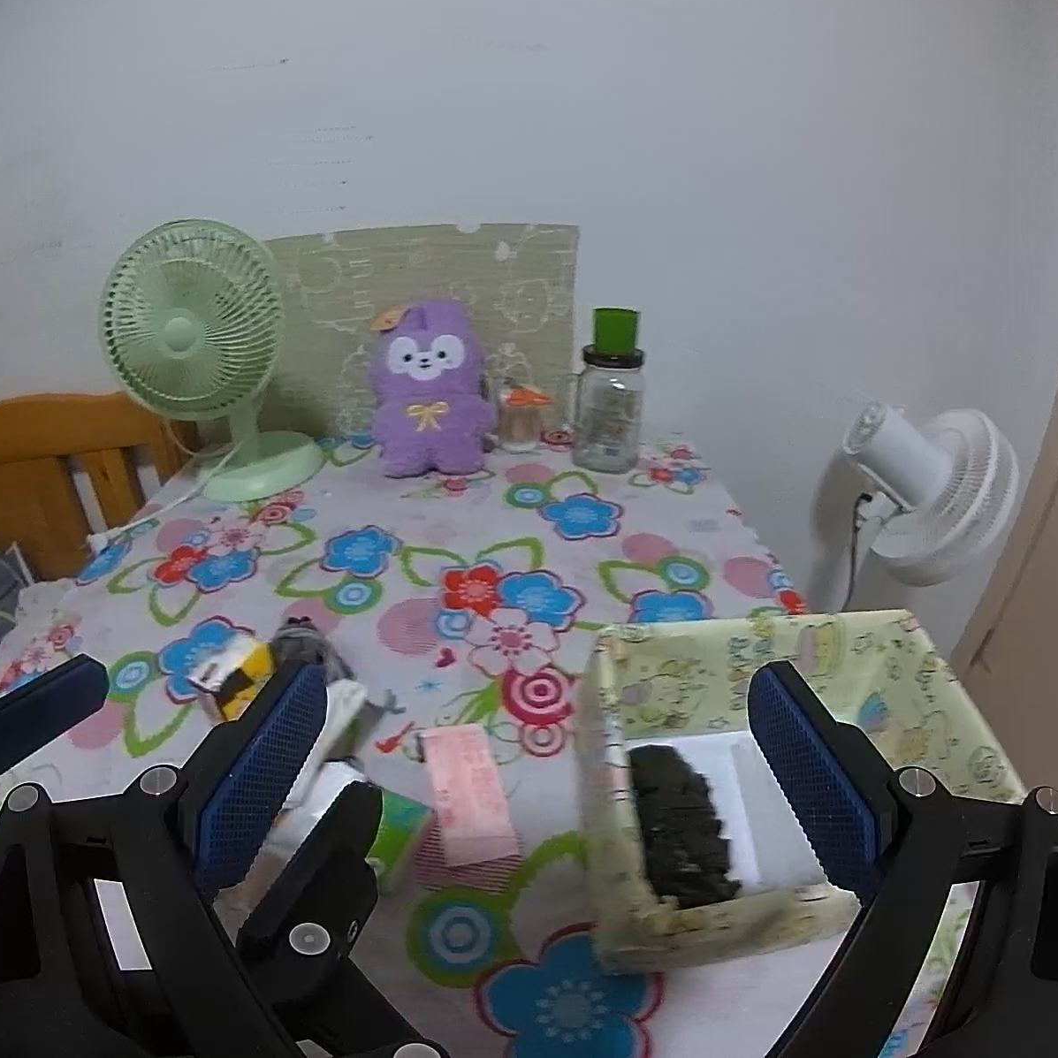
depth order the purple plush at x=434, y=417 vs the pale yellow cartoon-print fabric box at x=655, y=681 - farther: The purple plush.
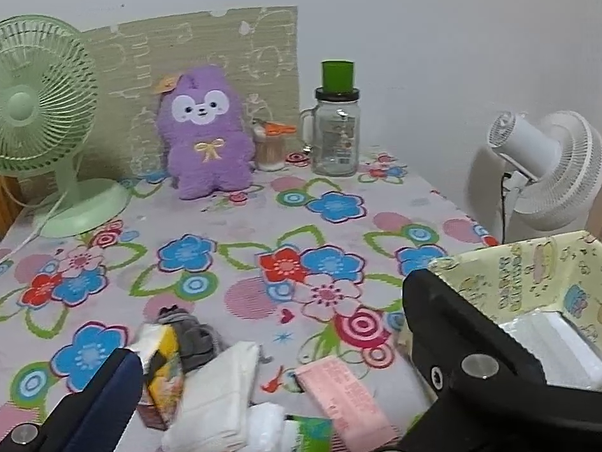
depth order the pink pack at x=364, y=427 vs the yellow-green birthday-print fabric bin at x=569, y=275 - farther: The yellow-green birthday-print fabric bin.
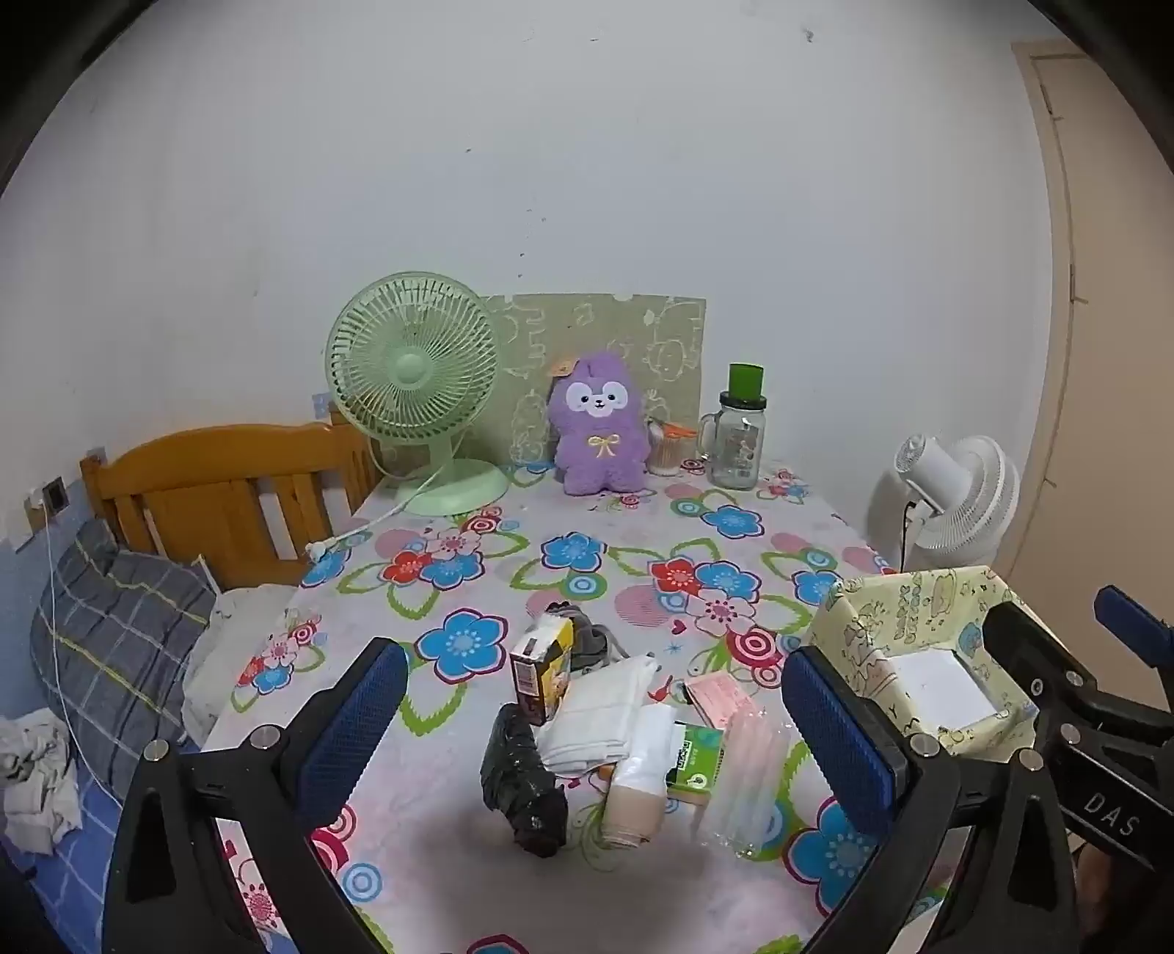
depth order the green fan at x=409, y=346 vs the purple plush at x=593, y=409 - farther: The purple plush.
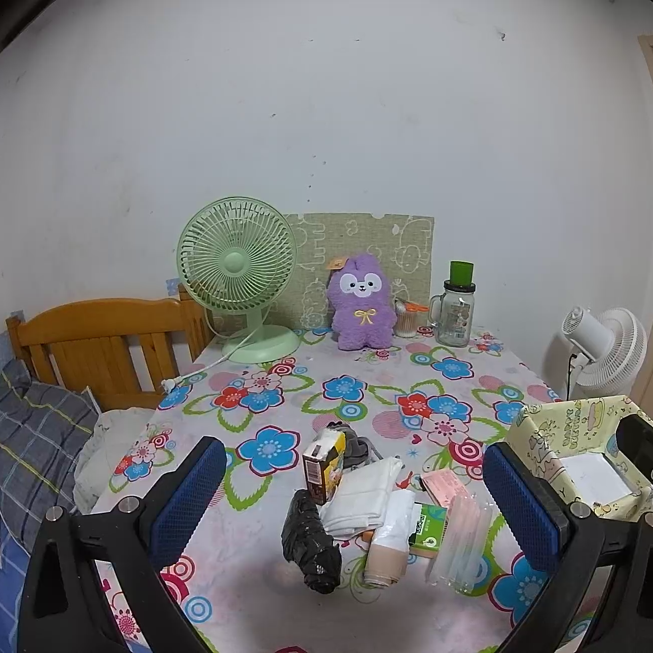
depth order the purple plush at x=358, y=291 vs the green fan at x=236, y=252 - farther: The purple plush.
